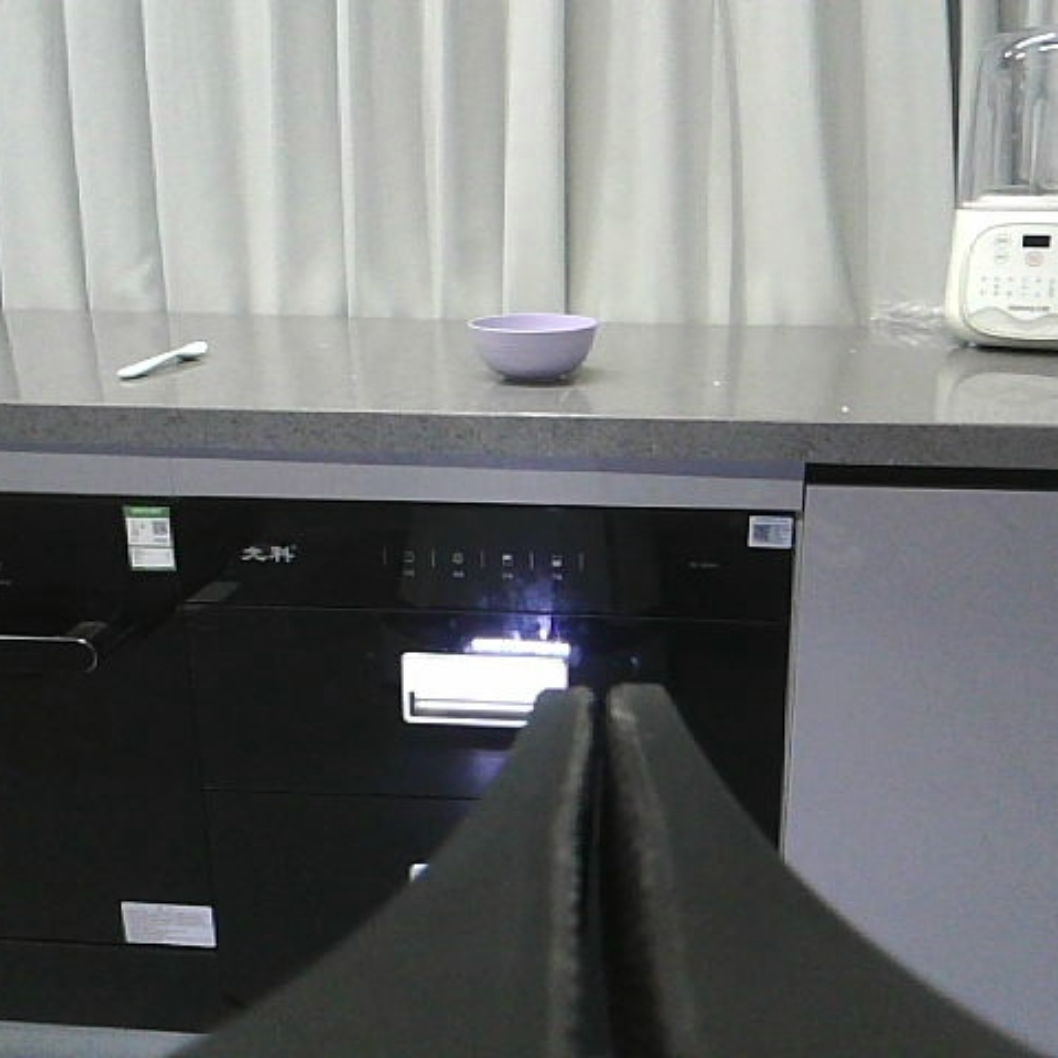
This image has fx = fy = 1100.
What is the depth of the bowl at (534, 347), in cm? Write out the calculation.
True span: about 11.2 cm
Endpoints: (477, 347), (589, 347)
Span in pixels = 589 - 477 = 112 px
Distance = focal length * true span / span in pixels = 1100 * 11.2 / 112 = 110.0 cm
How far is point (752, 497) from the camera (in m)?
1.003
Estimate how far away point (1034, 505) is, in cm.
97.8
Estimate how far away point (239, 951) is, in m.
1.192
